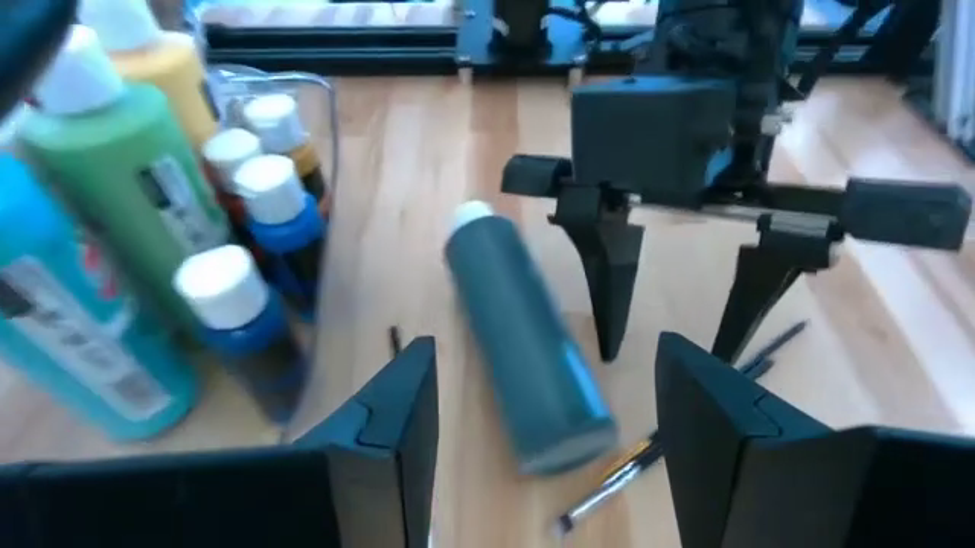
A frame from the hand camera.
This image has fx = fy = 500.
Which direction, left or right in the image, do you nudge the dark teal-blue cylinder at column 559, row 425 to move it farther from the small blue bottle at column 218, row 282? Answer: right
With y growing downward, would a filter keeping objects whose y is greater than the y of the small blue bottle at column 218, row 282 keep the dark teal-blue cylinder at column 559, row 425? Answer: yes
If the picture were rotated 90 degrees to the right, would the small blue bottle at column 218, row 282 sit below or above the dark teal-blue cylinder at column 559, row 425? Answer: above
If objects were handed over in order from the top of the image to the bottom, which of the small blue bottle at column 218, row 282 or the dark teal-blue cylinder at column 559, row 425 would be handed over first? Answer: the small blue bottle
